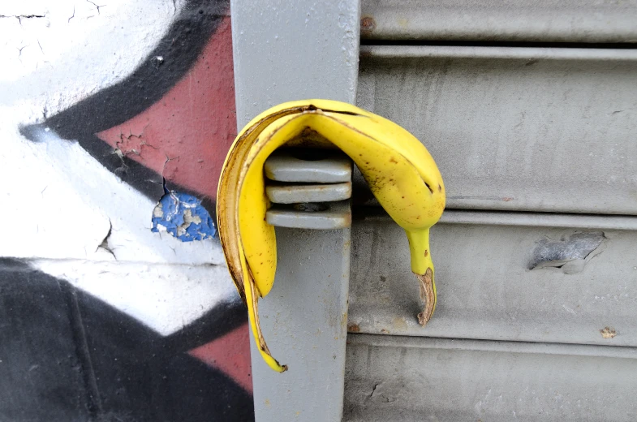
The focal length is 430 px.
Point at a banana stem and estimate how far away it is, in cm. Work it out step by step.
Position in the image: (423, 271)
Edges: (418, 230), (428, 320)
Apparent size = √((428 − 418)² + (320 − 230)²) = 91 px
True size ≈ 5.9 cm
Distance = focal length × true size ÷ apparent size = 430 × 5.9 ÷ 91 = 27.9 cm
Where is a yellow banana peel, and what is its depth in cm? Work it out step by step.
Position in the image: (372, 158)
Edges: (219, 219), (433, 161)
Apparent size = √((433 − 219)² + (219 − 161)²) = 222 px
True size ≈ 11.3 cm
Distance = focal length × true size ÷ apparent size = 430 × 11.3 ÷ 222 = 21.9 cm
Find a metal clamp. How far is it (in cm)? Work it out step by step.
Position in the image: (311, 195)
Edges: (265, 174), (349, 203)
Apparent size = √((349 − 265)² + (203 − 174)²) = 89 px
True size ≈ 4.5 cm
Distance = focal length × true size ÷ apparent size = 430 × 4.5 ÷ 89 = 21.7 cm
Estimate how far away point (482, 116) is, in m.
0.275
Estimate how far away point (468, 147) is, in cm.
28.1
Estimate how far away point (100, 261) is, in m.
0.359
